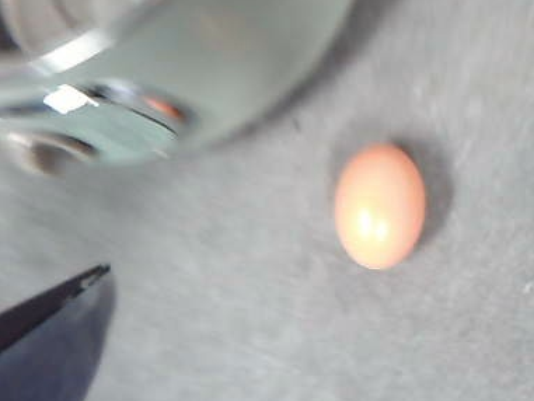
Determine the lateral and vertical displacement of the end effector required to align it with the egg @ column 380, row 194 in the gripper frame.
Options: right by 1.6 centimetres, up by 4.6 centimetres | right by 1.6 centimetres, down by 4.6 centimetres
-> right by 1.6 centimetres, down by 4.6 centimetres
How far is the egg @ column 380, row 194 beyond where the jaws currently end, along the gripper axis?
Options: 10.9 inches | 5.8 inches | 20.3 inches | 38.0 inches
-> 5.8 inches
